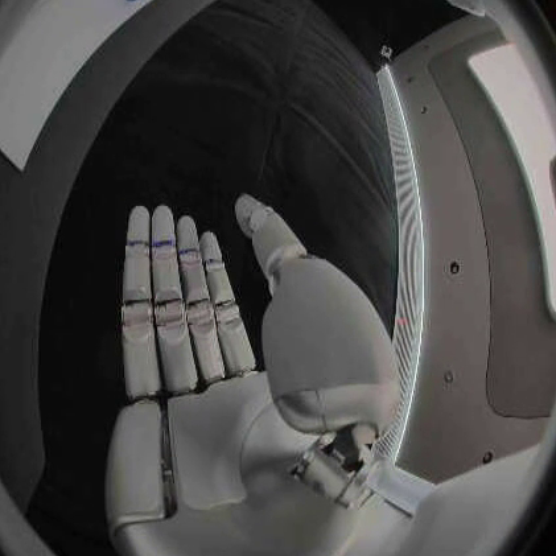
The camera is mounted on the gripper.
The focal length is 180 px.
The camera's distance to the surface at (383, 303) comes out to 101.2 cm.
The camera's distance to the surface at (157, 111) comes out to 43.8 cm.
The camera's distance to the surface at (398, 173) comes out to 132.3 cm.
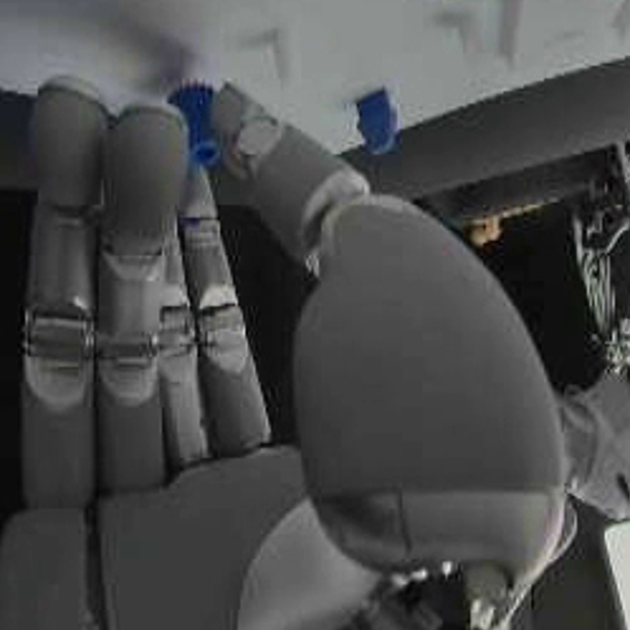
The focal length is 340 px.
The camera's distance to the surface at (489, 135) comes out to 30.3 cm.
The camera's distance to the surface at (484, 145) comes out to 34.2 cm.
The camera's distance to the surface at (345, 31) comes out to 11.0 cm.
